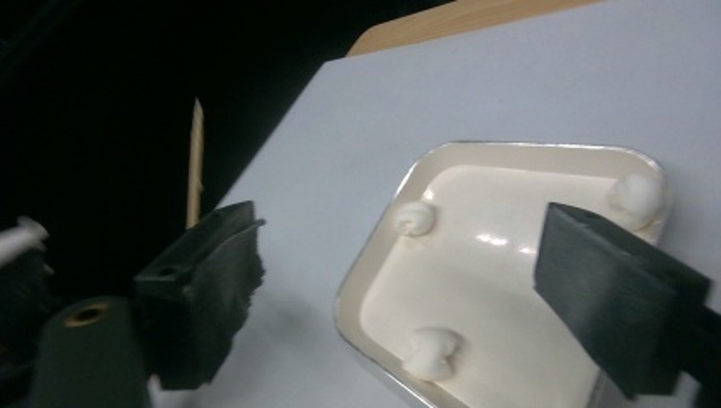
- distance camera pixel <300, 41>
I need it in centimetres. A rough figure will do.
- 112 cm
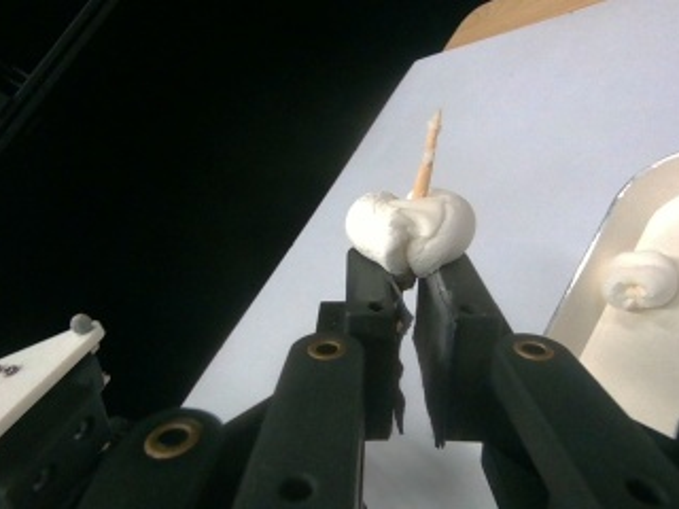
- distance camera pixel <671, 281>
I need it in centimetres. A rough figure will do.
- 17 cm
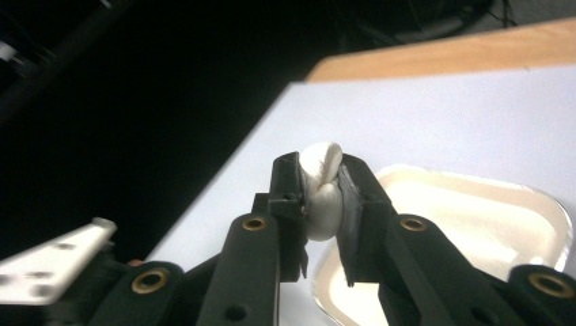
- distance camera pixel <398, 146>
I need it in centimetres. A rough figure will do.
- 33 cm
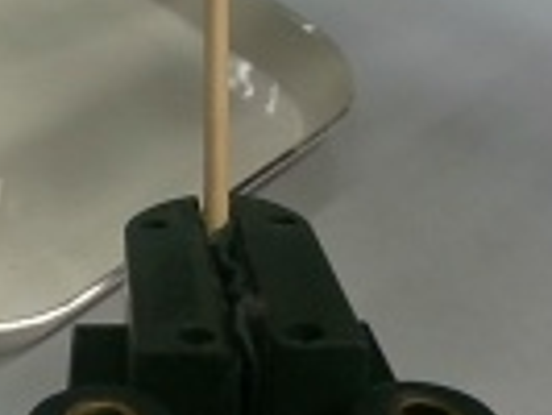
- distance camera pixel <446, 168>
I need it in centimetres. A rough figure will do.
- 27 cm
